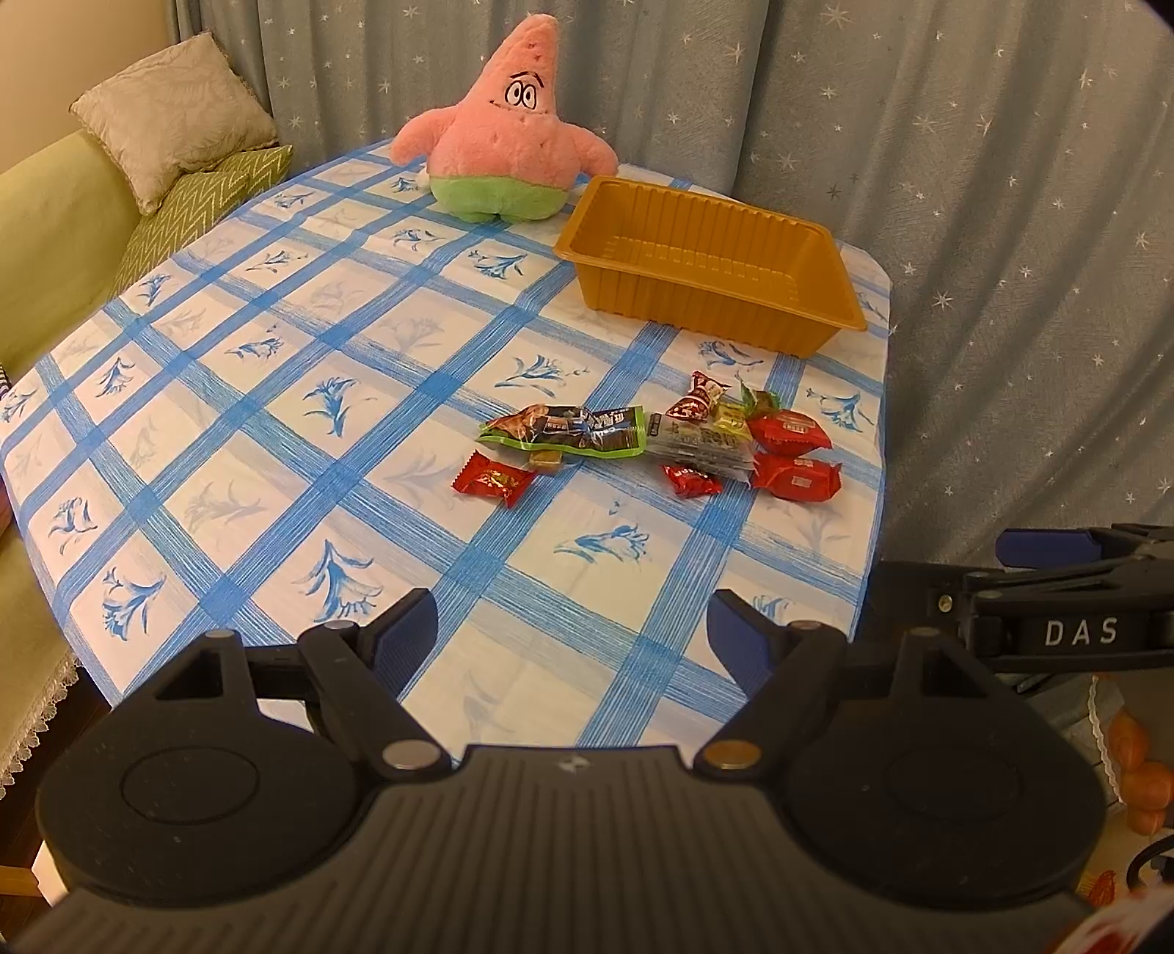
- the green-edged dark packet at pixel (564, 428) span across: 1.2 inches
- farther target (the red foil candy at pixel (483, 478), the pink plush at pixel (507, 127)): The pink plush
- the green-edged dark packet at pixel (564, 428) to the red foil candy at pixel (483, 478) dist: 2.5 inches
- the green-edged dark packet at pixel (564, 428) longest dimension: 4.3 inches
